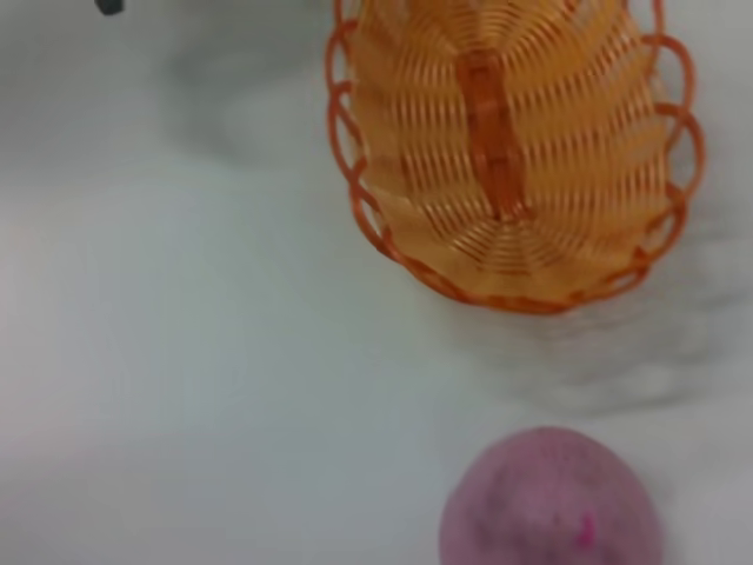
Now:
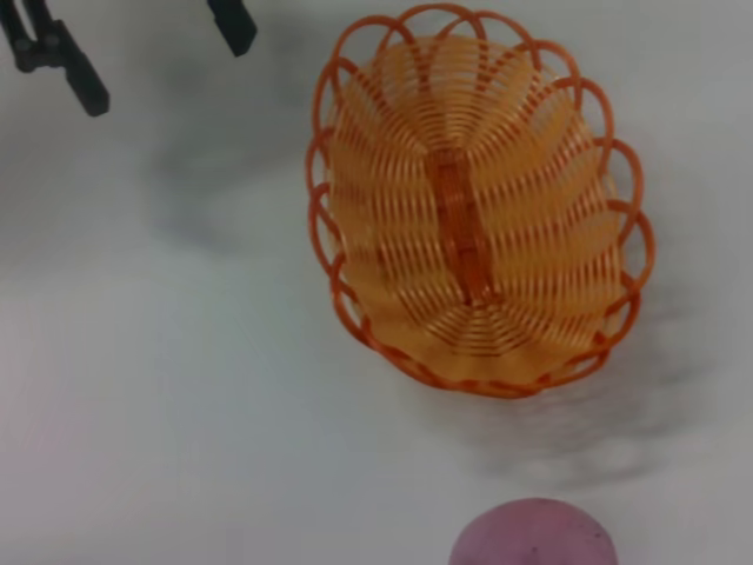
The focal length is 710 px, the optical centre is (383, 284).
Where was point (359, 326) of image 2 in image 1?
[380, 236]
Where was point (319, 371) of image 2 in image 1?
[337, 287]
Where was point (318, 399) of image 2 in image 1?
[335, 316]
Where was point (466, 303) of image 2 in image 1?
[495, 218]
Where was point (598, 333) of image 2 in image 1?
[638, 248]
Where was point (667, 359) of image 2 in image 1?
[711, 281]
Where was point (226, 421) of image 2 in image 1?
[240, 336]
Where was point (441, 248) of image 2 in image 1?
[470, 159]
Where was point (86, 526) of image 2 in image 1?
[96, 437]
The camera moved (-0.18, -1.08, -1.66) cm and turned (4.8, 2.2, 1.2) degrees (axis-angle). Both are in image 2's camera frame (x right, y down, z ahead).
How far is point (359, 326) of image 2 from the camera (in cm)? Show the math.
In image 1: (380, 236)
Lens distortion: small
With the camera's turn undone = (380, 236) rotated by (-4.8, -2.2, -1.2) degrees = (352, 296)
Parallax in y = 296 - 326 = -30 px
Pixels from centre = 296 - 284 = 12 px
Depth = (focal length · move down - pixels from centre · move ahead) / parallax = (710 · (-1.08) - 12 · (-1.66)) / (-30) = (-766.8 - (-19.92)) / (-30) = -746.88 / (-30) = 24.9 cm
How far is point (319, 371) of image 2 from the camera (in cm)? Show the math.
In image 1: (337, 287)
Lens distortion: small
With the camera's turn undone = (337, 287) rotated by (-4.8, -2.2, -1.2) degrees = (310, 348)
Parallax in y = 348 - 371 = -23 px
Pixels from centre = 348 - 284 = 64 px
Depth = (focal length · move down - pixels from centre · move ahead) / parallax = (710 · (-1.08) - 64 · (-1.66)) / (-23) = (-766.8 - (-106.24)) / (-23) = -660.56 / (-23) = 28.7 cm
